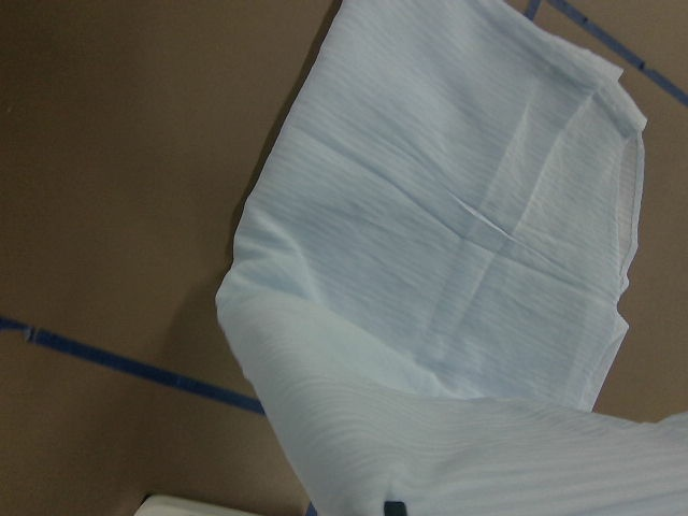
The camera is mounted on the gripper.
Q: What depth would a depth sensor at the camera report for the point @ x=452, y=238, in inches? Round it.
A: 16
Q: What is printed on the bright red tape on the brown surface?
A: The tape is blue rather than red, and no printing can be seen on it.
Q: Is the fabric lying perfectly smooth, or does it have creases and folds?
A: It has creases and folds, with part of it bunched up toward the bottom of the photo.
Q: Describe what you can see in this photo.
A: A pale, thin cloth with visible creases is spread over a brown surface marked with strips of blue tape. Part of the cloth is raised toward the camera at the bottom right. The edge of a white object with a rounded corner shows at the bottom left.
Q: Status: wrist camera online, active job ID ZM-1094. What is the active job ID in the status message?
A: The active job ID is ZM-1094.
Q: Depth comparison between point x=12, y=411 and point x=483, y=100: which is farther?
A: point x=483, y=100
